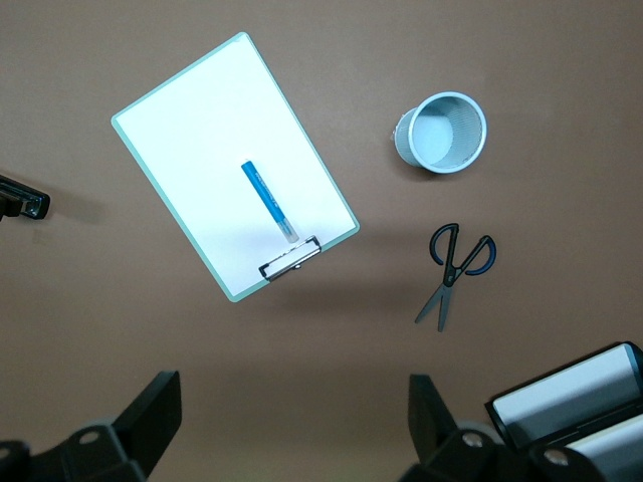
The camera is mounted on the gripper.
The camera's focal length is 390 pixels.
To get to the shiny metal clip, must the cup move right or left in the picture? Left.
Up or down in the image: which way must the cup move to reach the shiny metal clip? Down.
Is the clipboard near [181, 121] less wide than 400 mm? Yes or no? Yes.
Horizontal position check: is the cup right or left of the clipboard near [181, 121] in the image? Right.
